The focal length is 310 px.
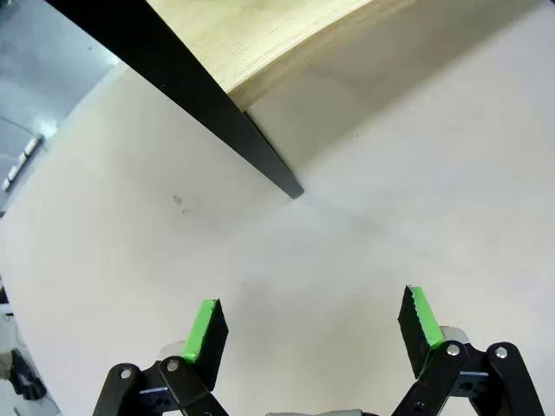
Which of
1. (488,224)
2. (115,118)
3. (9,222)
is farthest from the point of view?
(9,222)

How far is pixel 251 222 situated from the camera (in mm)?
245

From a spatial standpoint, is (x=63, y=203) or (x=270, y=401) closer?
(x=270, y=401)

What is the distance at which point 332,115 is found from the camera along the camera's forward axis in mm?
242

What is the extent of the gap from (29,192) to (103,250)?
6.31 inches

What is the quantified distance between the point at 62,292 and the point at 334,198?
0.297 m

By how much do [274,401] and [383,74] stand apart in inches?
11.35

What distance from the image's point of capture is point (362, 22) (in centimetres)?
24.6

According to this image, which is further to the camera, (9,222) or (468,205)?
(9,222)

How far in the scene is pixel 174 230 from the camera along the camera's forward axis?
0.846 ft

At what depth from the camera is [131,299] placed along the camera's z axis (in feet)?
0.852

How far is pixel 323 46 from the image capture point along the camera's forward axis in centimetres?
25.0

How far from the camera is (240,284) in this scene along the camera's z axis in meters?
0.242

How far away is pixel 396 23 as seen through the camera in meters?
0.239

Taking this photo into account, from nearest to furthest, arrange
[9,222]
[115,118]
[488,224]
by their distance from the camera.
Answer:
1. [488,224]
2. [115,118]
3. [9,222]

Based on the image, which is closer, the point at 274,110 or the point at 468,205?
the point at 468,205

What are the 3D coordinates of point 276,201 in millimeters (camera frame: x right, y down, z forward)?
(-1, -9, 244)

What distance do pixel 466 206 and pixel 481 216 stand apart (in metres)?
0.016

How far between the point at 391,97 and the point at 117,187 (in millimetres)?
260

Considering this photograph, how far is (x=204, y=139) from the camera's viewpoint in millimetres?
261

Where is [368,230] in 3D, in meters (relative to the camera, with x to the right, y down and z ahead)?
(0.068, 0.014, 0.228)

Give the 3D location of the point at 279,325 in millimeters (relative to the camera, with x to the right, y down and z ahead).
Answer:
(2, 87, 233)
